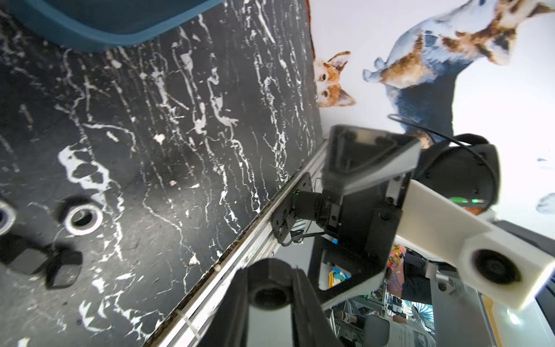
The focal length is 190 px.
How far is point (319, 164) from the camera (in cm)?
59.5
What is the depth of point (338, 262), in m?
0.172
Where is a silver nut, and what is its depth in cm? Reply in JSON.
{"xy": [83, 216], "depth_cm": 16.8}
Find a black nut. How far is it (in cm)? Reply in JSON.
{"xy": [270, 281], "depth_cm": 8.5}
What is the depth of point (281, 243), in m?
0.415
